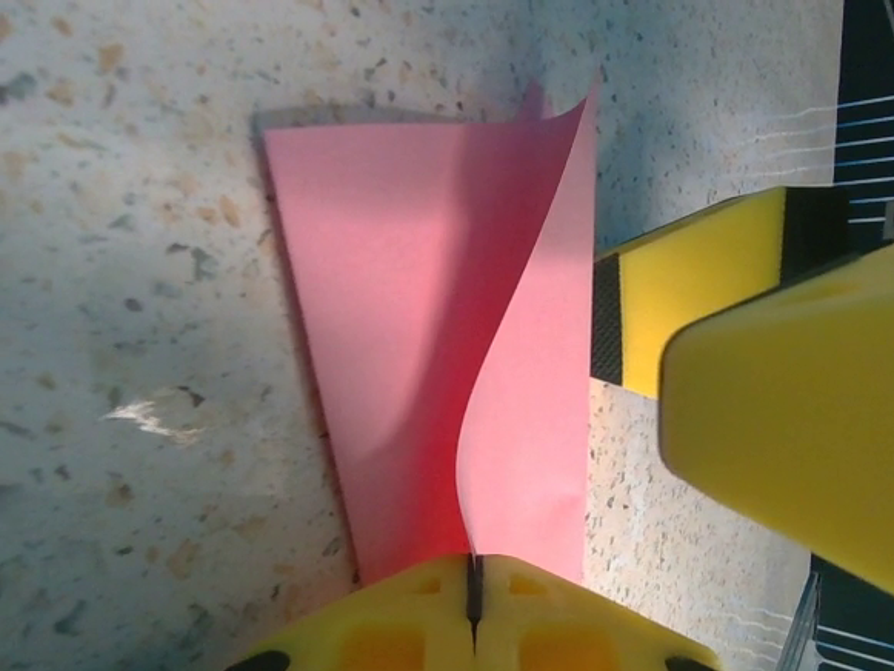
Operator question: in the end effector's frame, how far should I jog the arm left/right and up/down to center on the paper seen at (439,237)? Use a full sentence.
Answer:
To line the gripper up with the paper seen at (439,237) in its own frame, it should move 6 mm to the left and 48 mm up.
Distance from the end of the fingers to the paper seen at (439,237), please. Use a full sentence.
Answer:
The distance from the fingertips to the paper is 56 mm.
